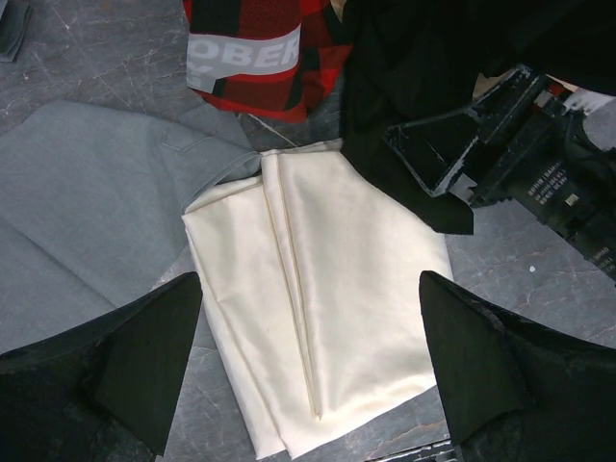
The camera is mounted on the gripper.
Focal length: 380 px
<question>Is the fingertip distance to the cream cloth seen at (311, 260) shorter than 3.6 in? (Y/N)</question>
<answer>N</answer>
